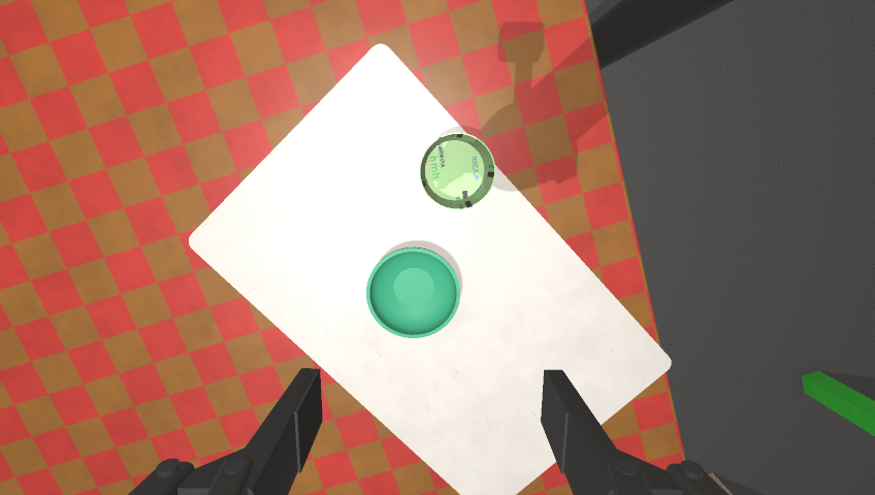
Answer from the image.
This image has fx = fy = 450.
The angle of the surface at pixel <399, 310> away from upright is 65°.
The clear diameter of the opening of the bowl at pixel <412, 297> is 97 millimetres.
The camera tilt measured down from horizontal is 79°.
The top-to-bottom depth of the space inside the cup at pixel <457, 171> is 47 millimetres.
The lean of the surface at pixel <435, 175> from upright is 90°.
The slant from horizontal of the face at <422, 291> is 0°.
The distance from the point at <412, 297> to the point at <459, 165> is 163 millimetres.
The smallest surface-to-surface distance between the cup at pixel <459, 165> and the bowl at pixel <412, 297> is 54 millimetres.
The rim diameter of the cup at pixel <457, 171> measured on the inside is 74 millimetres.
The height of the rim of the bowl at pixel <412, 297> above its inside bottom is 26 millimetres.
